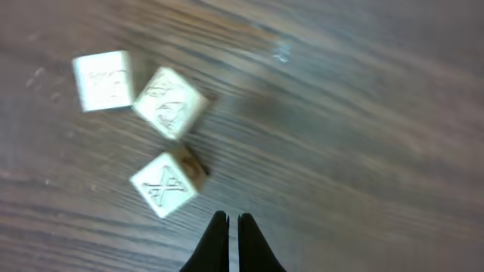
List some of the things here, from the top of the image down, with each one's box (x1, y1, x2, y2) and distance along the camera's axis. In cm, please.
- white wooden cube: [73, 51, 135, 112]; 13.6 cm
- white wooden cube: [133, 67, 209, 140]; 13.4 cm
- white wooden cube: [131, 147, 207, 218]; 14.0 cm

